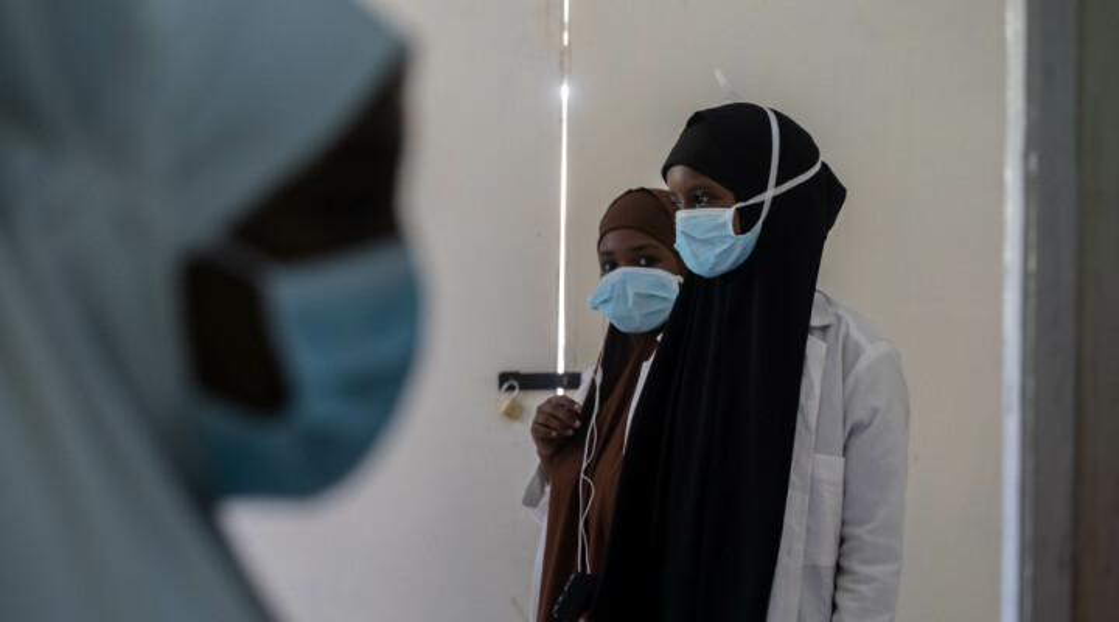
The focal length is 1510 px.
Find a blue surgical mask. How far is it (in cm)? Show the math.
Position in the image: (320, 372)
Edge pixels: (249, 493), (395, 241)
Size in pixels = √((395 − 249)² + (493 − 241)²) = 291 px
Physical size ≈ 13.0 cm
Distance = focal length × physical size ÷ size in pixels = 1510 × 13.0 ÷ 291 = 67.5 cm
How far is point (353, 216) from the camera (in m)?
0.673
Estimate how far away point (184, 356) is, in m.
0.644
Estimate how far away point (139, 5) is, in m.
0.638
